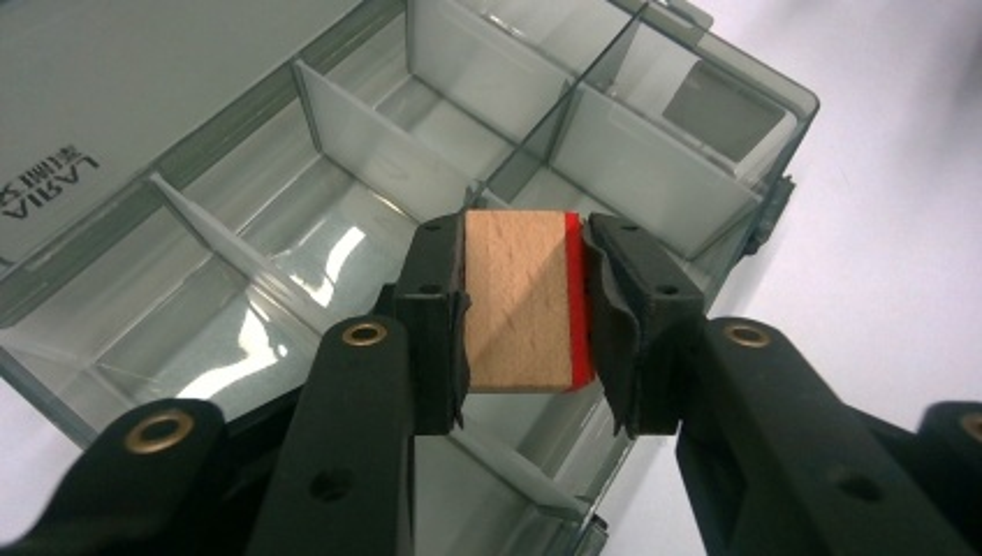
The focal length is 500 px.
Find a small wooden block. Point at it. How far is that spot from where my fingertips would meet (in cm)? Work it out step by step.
Where the fingertips would meet: pixel (536, 287), depth ≈ 11.2 cm
Small wooden block: pixel (522, 244), depth ≈ 10.0 cm
Ahead = object depth - fingertip depth = 10.0 - 11.2 = -1.2 cm
Right of the fingertips ≈ -0.4 cm
Down from the fingertips ≈ -0.9 cm
Straight-line distance = sqrt(ahead^2 + right^2 + down^2) = sqrt((-1.2)^2 + (-0.4)^2 + (-0.9)^2) = 1.6 cm
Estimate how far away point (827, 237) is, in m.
0.190
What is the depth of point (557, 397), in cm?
15.5
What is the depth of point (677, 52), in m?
0.173
